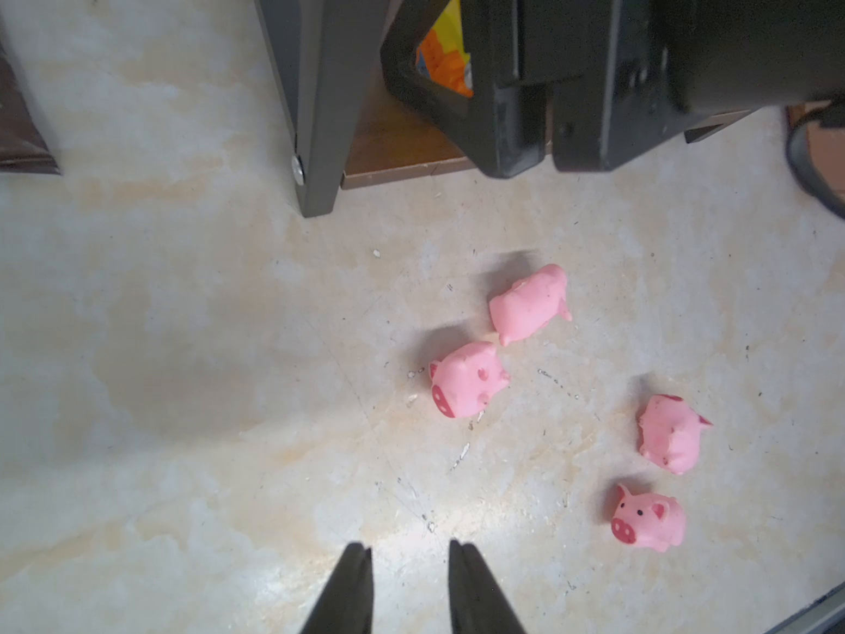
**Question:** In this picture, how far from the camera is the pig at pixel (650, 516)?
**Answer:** Around 0.213 m

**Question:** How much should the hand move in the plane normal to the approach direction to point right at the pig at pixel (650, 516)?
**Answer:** Right by 0.148 m and down by 0.094 m

